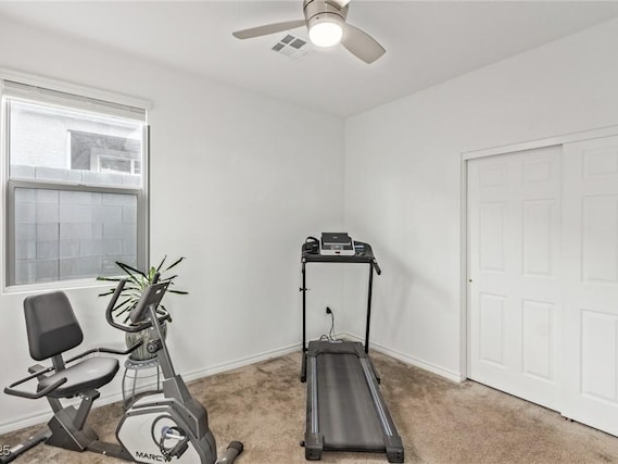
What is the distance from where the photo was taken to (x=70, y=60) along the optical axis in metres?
2.55

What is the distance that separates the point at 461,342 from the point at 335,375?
1230 mm

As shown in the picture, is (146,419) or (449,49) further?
(449,49)

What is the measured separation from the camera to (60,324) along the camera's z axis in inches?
88.3

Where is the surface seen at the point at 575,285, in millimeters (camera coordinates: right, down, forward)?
(1925, 386, 2599)

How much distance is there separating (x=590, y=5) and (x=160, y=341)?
3349 millimetres

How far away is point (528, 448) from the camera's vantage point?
2.29 m

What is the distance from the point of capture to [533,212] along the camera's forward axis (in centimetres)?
286

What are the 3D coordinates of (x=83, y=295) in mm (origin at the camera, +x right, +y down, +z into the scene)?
(-1738, 484, 2613)

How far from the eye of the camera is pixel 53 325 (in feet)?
7.23

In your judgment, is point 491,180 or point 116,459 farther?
point 491,180

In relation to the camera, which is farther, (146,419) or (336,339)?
(336,339)

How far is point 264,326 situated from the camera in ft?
12.2

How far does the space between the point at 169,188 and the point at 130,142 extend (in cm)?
49

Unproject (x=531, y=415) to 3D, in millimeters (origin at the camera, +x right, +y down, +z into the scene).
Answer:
(1671, 1381, 2685)

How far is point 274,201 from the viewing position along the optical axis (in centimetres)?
378

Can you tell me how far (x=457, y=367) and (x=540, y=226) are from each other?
1443 millimetres

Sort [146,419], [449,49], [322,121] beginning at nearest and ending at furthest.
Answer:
[146,419]
[449,49]
[322,121]

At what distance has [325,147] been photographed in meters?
4.24

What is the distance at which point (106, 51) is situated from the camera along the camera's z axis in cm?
271

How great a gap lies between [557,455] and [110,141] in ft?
12.8

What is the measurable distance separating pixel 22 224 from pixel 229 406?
2049 millimetres

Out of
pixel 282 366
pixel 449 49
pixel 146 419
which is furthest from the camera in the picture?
pixel 282 366
